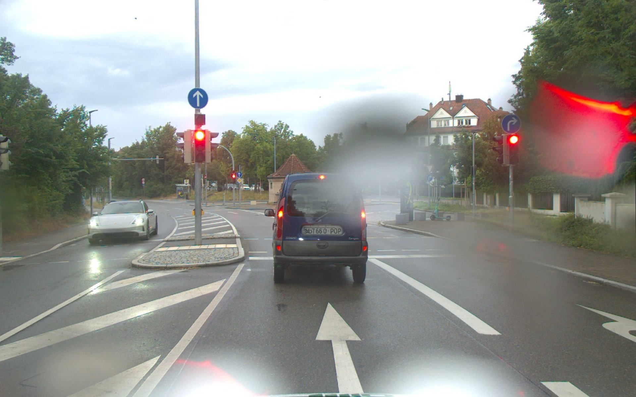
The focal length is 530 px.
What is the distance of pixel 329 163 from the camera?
78624 millimetres

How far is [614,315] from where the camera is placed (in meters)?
6.94

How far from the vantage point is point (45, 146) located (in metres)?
23.8

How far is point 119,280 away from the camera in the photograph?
1003 centimetres

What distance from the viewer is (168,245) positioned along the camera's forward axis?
16157mm

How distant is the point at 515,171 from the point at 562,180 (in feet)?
12.8

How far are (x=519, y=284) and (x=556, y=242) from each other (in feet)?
23.0

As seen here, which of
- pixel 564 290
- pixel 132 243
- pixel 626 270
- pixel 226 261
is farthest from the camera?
pixel 132 243

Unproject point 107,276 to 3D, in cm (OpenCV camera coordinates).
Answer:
(-427, 152, 1057)

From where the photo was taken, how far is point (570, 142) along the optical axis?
55.3ft

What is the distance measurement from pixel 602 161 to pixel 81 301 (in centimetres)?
1579

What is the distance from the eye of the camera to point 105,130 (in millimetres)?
40786

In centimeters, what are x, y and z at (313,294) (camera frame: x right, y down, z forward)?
(-15, 146, 825)

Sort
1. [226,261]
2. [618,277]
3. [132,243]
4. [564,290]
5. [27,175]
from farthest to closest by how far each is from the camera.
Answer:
[27,175], [132,243], [226,261], [618,277], [564,290]

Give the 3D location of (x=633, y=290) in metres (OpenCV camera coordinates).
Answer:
(4.97, 1.46, 8.57)

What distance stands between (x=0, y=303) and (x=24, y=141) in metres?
18.5

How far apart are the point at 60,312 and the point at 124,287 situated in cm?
171

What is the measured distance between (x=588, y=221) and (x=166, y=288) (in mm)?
12813

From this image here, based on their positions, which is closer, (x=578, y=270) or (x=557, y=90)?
(x=578, y=270)

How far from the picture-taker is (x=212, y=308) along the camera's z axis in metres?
7.10

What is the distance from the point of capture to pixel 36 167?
24.3 meters

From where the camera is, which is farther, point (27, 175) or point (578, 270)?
point (27, 175)

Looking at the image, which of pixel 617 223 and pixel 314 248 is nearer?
pixel 314 248
